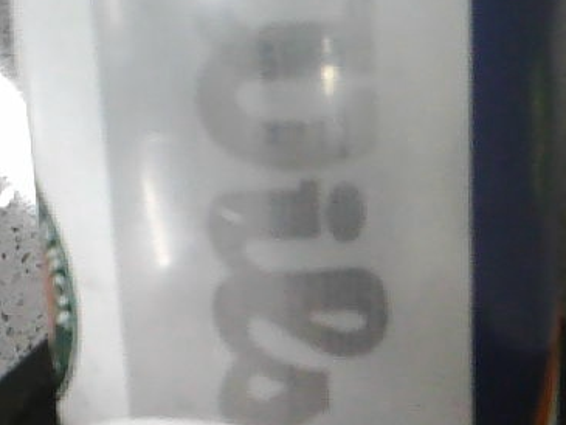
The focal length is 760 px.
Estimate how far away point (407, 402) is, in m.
0.074
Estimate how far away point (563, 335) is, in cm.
9.5
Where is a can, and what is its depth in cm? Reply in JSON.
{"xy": [284, 8], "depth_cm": 6.8}
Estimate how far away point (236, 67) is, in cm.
6.9
